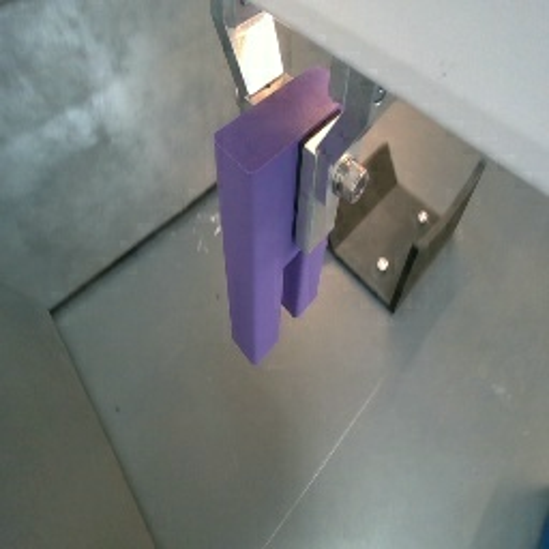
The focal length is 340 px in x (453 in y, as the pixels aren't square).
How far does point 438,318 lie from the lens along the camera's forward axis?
1.072ft

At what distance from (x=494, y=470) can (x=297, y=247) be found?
0.234 metres

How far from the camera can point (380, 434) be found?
27.7 cm

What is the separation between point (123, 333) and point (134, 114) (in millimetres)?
176

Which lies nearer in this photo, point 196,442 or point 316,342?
point 196,442

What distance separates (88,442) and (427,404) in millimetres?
278

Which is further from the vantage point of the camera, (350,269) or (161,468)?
(350,269)

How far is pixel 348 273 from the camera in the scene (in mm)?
352

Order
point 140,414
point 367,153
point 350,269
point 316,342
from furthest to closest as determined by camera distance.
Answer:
1. point 367,153
2. point 350,269
3. point 316,342
4. point 140,414

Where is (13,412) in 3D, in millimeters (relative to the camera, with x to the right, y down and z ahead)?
(-178, 72, 233)

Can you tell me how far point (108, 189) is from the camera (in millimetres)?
348

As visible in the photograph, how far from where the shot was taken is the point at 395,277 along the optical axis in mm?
341

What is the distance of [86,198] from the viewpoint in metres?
0.339

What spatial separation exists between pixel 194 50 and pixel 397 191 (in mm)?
271

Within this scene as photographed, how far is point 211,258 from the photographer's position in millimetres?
362

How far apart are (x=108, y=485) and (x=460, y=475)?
26.9cm

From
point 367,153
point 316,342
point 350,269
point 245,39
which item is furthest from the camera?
point 367,153

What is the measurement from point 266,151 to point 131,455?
9.30 inches

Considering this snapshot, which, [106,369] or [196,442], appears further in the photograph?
[106,369]

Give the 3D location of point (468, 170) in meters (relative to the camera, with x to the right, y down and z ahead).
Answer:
(0.256, -0.102, 0.426)

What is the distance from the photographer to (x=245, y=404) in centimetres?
28.9

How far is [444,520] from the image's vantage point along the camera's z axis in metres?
0.248

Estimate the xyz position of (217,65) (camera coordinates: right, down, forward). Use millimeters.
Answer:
(-61, -192, 404)
